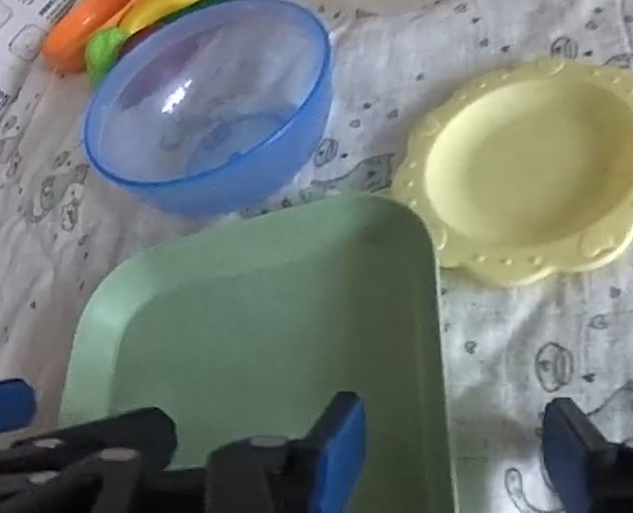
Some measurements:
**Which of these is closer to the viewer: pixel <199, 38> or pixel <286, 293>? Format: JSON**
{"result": "pixel <286, 293>"}

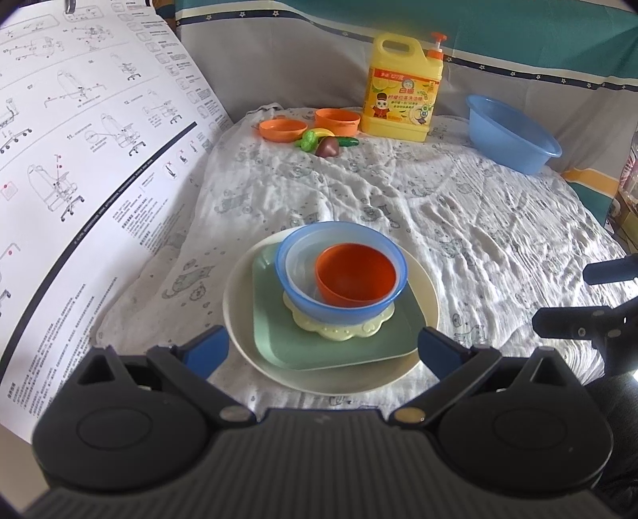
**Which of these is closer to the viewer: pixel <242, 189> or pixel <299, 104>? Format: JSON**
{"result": "pixel <242, 189>"}

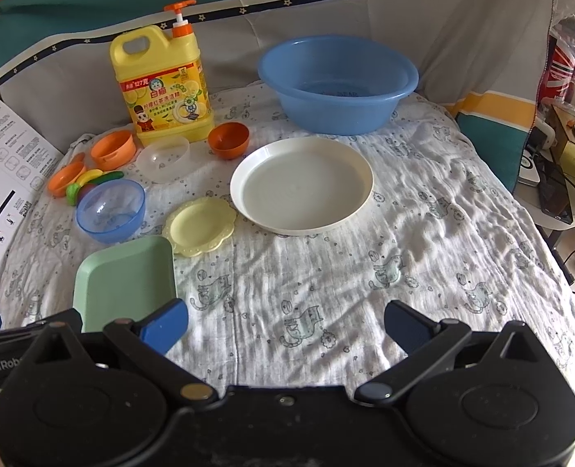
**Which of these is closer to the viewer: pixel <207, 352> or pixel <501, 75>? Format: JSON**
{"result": "pixel <207, 352>"}

